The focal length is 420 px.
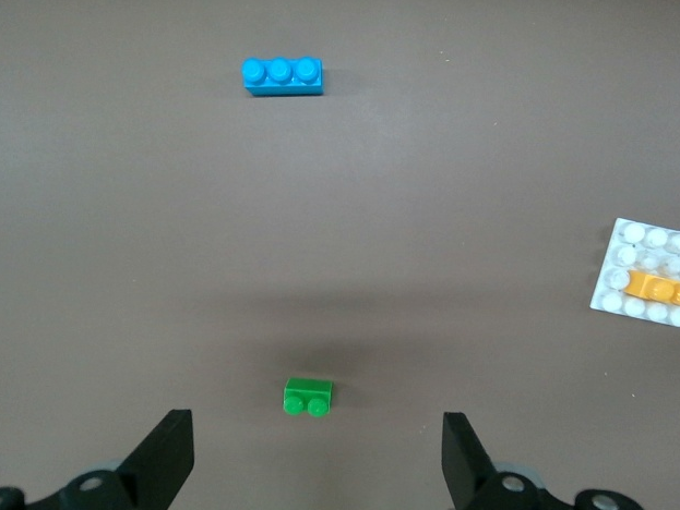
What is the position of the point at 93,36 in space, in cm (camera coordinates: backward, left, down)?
(-54.6, 31.6, -28.0)

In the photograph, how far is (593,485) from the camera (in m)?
0.610

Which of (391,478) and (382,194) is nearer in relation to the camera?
(382,194)

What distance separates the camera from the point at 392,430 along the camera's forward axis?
0.608 m

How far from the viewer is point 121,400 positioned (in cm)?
61.5

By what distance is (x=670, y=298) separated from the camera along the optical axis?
1.778ft

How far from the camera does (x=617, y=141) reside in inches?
21.42

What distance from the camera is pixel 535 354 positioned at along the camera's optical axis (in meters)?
0.586

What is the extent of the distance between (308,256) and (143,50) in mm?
339

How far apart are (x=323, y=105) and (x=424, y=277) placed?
0.263 m

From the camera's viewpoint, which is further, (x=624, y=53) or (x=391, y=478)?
(x=391, y=478)

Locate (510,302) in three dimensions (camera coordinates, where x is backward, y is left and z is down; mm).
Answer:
(-577, -235, 66)

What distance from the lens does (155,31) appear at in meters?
0.543

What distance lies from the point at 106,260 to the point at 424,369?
46.8 cm

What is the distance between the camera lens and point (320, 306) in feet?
1.922

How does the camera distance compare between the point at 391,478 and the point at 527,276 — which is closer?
the point at 527,276

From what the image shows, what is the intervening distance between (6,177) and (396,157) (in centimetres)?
52.6

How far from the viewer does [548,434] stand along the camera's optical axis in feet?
1.973

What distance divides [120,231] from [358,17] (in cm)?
42.1

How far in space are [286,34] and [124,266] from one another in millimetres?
378

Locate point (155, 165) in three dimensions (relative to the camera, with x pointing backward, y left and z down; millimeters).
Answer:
(-566, 245, -120)
